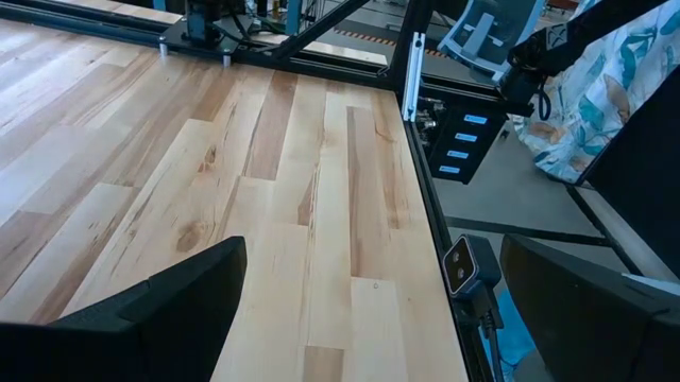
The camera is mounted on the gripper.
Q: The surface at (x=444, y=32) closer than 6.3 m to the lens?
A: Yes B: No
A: A: Yes
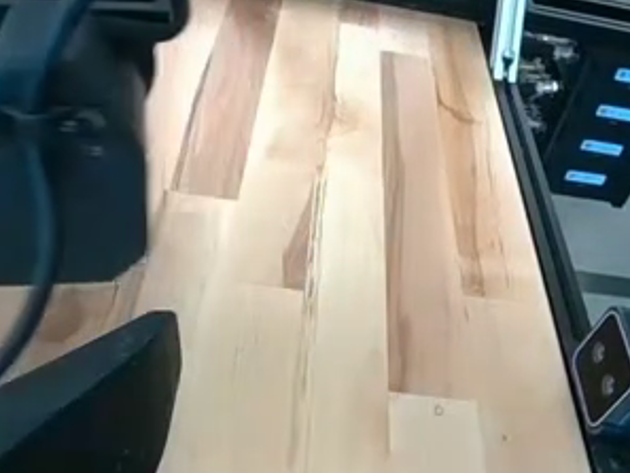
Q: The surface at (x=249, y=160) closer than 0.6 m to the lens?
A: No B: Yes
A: B: Yes
